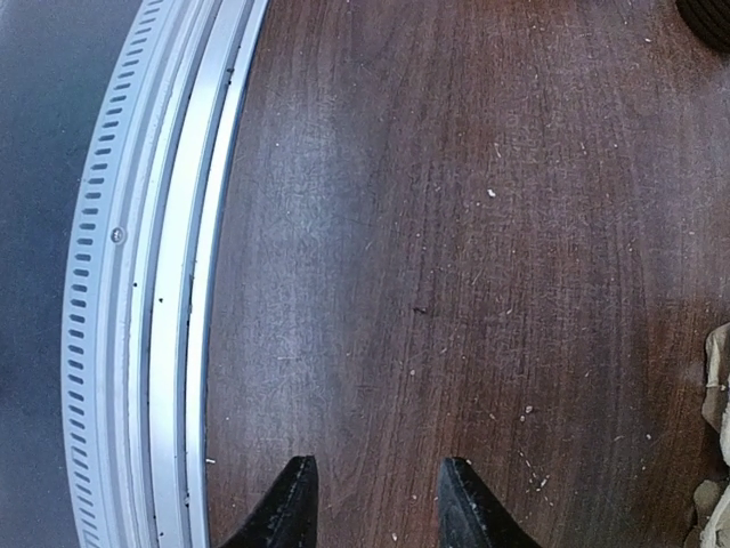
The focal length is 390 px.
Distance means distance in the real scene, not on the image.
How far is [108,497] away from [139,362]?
11.6cm

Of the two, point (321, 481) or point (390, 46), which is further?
point (390, 46)

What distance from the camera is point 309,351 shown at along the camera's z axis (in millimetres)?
205

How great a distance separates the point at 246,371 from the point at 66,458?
0.611ft

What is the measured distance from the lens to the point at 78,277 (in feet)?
0.723

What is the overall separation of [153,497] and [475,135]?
311 mm

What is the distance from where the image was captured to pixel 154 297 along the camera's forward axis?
0.215 m

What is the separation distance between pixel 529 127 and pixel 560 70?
0.177ft

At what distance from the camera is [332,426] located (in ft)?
0.657

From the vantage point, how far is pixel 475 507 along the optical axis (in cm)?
6.7

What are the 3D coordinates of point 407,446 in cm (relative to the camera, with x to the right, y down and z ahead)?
(2.0, 9.6, 19.6)

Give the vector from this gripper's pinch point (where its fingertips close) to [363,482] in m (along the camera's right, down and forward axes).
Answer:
(-0.006, 0.064, 0.104)

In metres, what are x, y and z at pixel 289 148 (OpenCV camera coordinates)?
(-0.048, -0.072, 0.217)

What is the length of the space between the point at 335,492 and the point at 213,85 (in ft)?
0.878

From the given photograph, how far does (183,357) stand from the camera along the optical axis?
21.1 cm

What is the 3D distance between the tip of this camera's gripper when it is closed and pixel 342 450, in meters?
0.116

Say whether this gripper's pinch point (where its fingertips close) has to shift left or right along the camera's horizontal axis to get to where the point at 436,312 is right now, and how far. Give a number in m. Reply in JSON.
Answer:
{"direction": "right", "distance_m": 0.033}

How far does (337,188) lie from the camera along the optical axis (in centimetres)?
21.2

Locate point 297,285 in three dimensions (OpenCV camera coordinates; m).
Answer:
(-0.040, 0.008, 0.209)

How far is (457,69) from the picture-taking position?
0.701ft

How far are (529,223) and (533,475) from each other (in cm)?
14.4

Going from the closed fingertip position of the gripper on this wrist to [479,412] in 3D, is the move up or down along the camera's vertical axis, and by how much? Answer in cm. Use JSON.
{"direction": "down", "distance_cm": 2.2}

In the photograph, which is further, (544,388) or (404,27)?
(404,27)

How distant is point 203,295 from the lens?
0.213 m
